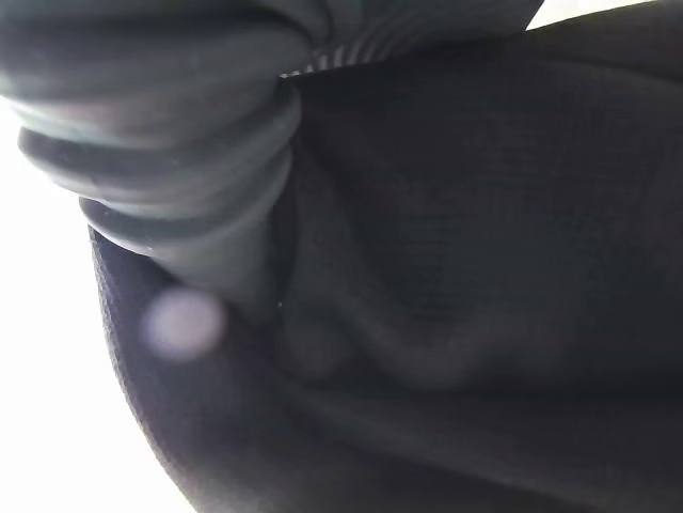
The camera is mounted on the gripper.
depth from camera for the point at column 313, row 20 57 millimetres
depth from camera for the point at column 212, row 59 50 millimetres
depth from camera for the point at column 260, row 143 63 millimetres
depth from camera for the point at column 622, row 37 90 millimetres
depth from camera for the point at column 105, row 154 59 millimetres
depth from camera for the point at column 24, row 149 70 millimetres
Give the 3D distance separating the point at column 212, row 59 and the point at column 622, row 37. 111 millimetres
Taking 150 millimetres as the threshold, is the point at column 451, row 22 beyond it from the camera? No
